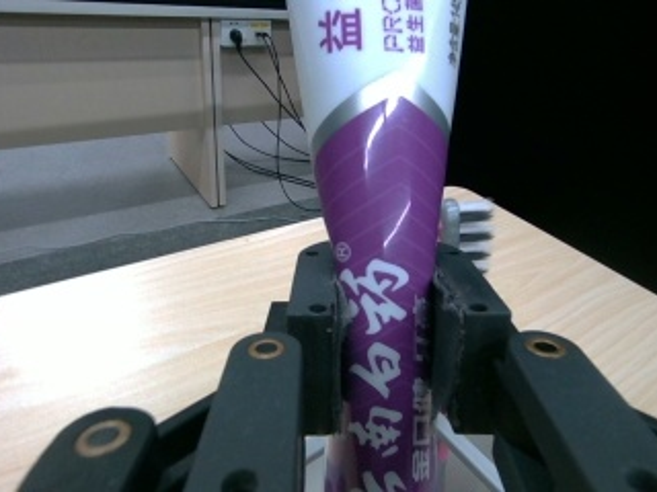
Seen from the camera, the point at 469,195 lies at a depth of 56 centimetres.
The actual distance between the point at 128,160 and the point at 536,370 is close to 229 centimetres.
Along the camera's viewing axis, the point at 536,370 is 6 centimetres out.
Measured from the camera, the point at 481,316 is 7 centimetres away.
